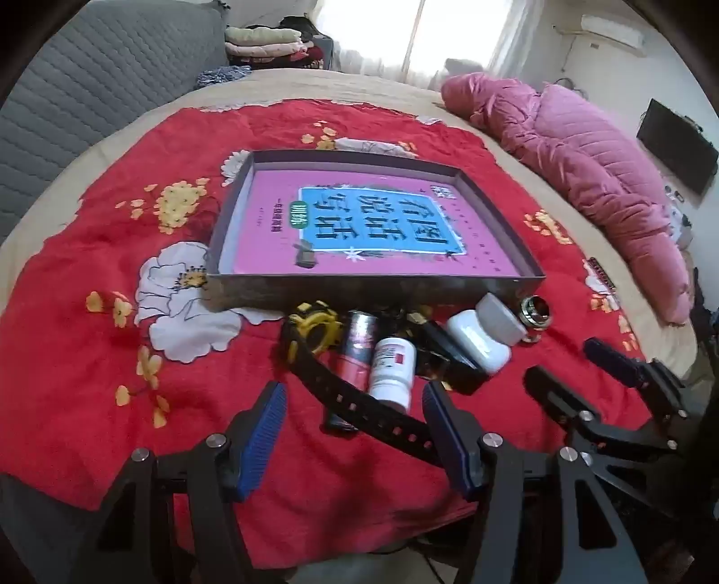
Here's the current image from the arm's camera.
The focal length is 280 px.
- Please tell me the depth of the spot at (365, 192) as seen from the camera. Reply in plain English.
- The range from the camera to the spot at (365, 192) is 30.8 cm.
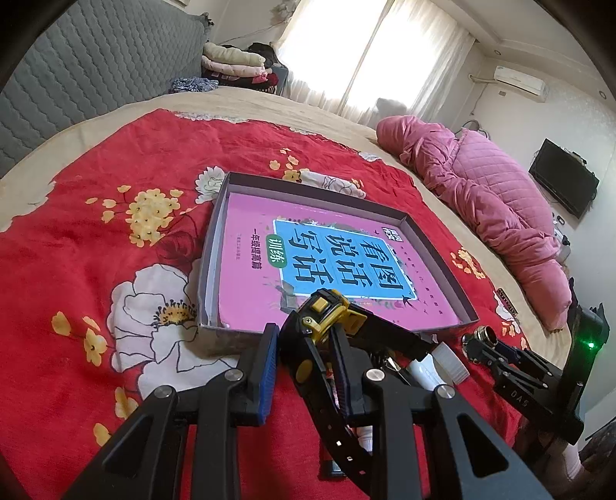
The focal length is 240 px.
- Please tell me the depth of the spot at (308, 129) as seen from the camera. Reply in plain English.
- The range from the camera to the spot at (308, 129) is 78.8 cm.
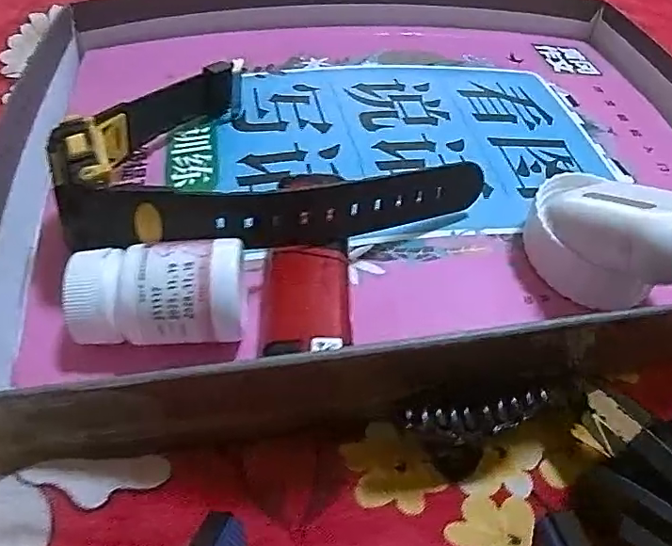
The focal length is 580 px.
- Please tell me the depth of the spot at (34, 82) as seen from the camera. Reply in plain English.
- The range from the camera to the spot at (34, 82) is 20.8 cm.
